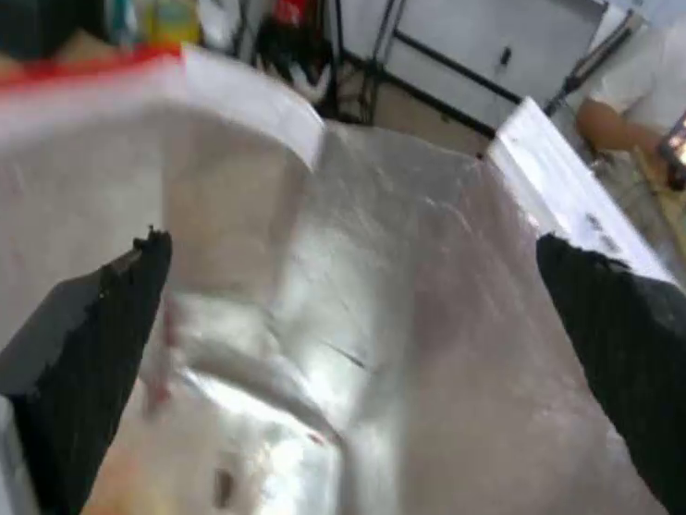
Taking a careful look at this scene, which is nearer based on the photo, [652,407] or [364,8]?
[652,407]

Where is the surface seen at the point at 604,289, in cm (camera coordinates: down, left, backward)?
(0.5, -5.9, -10.3)

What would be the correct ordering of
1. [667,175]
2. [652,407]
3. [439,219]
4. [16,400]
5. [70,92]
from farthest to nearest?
[667,175] > [439,219] > [70,92] > [652,407] > [16,400]

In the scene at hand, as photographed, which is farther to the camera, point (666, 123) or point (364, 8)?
point (364, 8)

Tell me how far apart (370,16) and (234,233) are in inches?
110.00

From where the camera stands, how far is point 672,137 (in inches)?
43.39

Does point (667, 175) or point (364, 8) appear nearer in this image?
point (667, 175)

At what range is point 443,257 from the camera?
28.6 centimetres

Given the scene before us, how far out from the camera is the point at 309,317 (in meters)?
0.342

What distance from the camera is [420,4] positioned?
9.040 ft

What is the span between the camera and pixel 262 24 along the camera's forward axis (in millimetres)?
2301

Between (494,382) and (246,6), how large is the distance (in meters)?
1.889

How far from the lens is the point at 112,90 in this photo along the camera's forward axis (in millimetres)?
224

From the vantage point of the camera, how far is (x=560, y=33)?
8.904ft

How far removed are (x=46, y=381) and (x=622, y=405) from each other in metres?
0.111

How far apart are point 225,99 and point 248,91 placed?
0.014 metres

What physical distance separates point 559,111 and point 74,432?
203.8cm

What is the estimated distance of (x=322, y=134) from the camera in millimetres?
265

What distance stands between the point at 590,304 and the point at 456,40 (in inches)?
117.52

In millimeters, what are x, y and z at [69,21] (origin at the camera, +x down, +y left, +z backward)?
(-274, 422, -667)

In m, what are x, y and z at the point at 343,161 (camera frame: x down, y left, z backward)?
(-0.044, -0.001, -0.273)

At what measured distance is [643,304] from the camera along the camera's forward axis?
0.093 m

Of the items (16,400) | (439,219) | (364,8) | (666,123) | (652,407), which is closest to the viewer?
(16,400)
